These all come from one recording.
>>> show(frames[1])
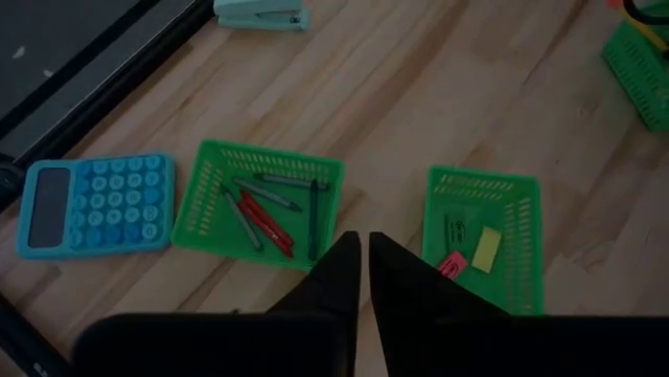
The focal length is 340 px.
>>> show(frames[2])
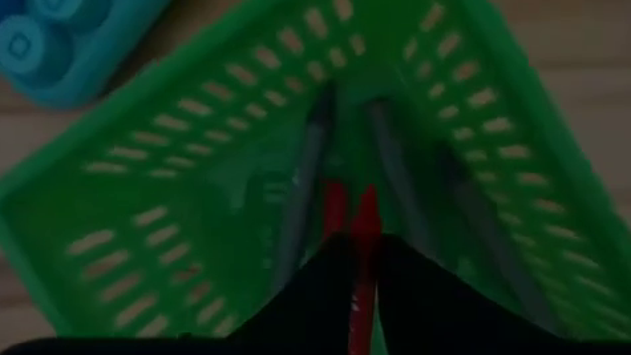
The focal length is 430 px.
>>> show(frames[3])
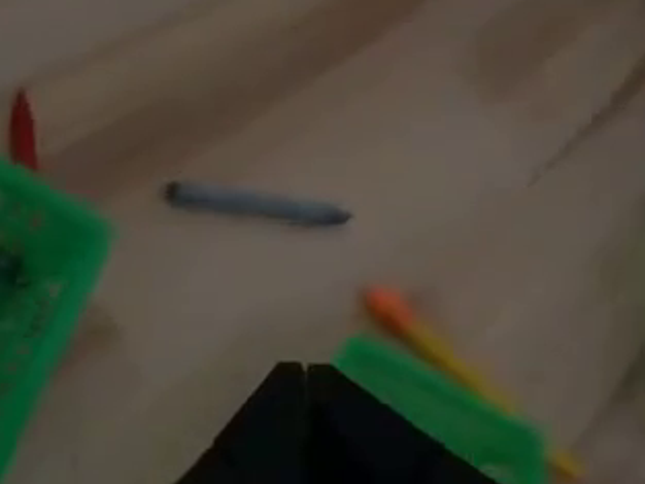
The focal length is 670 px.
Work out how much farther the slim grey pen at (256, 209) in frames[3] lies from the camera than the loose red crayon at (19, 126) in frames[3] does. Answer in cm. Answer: About 5.4 cm
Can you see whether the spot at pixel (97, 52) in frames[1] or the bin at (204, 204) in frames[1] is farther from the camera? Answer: The spot at pixel (97, 52) in frames[1]
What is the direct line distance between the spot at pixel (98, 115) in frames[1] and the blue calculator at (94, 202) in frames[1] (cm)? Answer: About 12.2 cm
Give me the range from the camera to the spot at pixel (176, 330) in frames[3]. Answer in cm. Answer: About 25.8 cm
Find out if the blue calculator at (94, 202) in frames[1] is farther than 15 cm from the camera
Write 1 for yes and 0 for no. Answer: 1
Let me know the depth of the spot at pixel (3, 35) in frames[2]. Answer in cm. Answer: About 12.6 cm
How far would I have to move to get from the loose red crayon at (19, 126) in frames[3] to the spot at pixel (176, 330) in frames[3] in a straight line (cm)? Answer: About 9.6 cm
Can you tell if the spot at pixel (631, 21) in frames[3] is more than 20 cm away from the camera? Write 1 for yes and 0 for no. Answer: 1
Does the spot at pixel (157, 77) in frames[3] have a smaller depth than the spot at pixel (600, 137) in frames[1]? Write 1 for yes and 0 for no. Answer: 1
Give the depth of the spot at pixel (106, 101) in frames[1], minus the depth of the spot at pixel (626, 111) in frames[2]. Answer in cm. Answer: 28.7 cm
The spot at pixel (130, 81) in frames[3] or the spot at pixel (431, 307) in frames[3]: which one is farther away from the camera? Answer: The spot at pixel (431, 307) in frames[3]
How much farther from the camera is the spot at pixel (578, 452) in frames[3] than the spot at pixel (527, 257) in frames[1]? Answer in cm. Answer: 5.2 cm
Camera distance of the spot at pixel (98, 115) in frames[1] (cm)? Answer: About 41.6 cm
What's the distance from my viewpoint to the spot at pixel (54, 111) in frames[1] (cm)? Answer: About 135.5 cm
